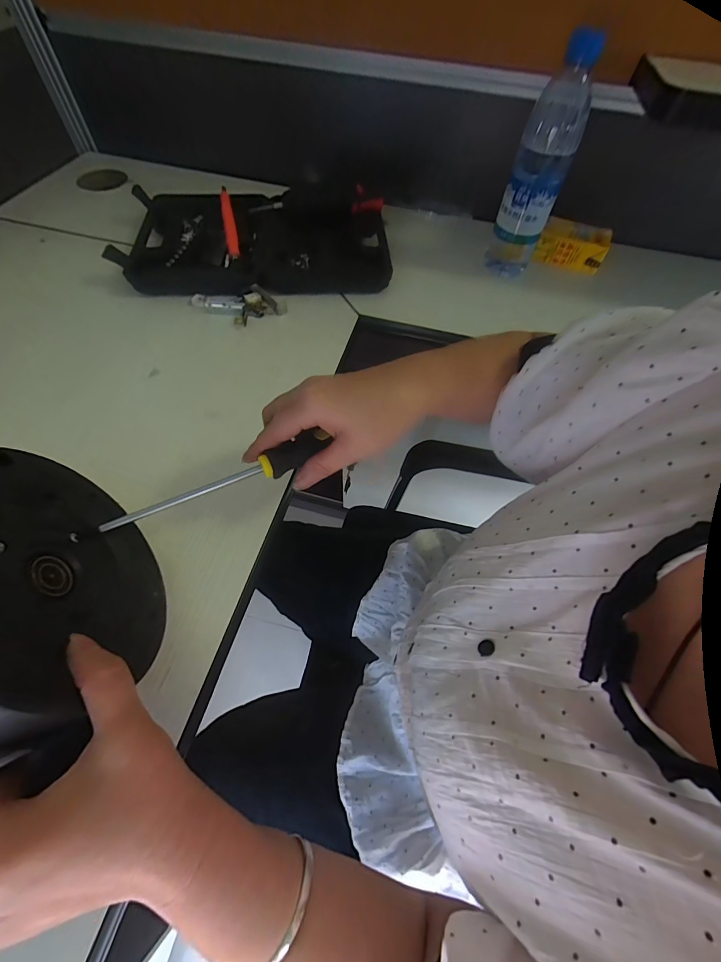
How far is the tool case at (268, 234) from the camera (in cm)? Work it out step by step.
Opposite edges: (102, 252), (391, 256)
Physical span ≈ 40.7 cm
Apparent span = √((391 - 102)² + (256 - 252)²) = 289 px
Focal length ≈ 370 px
Distance from the camera = focal length × physical span / apparent span = 370 × 40.7 / 289 = 52.1 cm
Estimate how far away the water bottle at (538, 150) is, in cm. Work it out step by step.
Opposite edges: (595, 28), (498, 272)
Physical span ≈ 31.3 cm
Apparent span = √((595 - 498)² + (272 - 28)²) = 263 px
Distance from the camera = focal length × physical span / apparent span = 370 × 31.3 / 263 = 44.0 cm
